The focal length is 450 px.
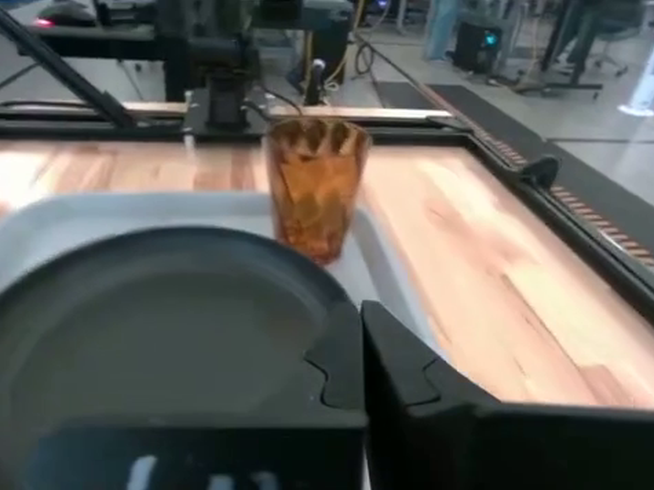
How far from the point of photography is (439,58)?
481.6cm

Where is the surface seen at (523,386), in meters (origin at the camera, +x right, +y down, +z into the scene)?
(0.127, 0.092, 0.293)

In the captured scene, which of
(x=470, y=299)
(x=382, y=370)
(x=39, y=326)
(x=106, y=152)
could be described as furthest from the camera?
(x=106, y=152)

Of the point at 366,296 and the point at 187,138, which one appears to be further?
the point at 187,138

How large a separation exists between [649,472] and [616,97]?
526.5cm

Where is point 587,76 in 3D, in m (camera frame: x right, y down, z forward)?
(2.573, -1.672, 4.523)

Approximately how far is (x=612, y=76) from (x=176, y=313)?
5504mm

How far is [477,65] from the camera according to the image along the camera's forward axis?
4357 mm

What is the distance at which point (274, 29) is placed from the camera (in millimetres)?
429

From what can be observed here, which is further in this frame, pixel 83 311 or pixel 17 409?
pixel 83 311

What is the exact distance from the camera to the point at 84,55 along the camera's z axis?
1.064 meters

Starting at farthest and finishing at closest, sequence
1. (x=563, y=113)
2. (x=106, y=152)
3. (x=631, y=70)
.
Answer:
(x=631, y=70) → (x=563, y=113) → (x=106, y=152)

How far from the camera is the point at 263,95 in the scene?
69.4 cm

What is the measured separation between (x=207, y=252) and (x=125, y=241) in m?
0.065

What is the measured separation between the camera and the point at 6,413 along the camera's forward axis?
0.762 feet

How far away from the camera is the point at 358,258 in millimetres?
417

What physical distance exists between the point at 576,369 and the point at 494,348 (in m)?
0.053

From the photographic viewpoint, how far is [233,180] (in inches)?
20.61

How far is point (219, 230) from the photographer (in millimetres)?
375

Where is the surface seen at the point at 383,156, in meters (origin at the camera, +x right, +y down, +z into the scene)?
(0.076, -0.122, 0.619)

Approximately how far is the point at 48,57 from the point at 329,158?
467 mm

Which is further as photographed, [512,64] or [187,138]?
[512,64]

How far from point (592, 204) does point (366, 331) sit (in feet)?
9.166
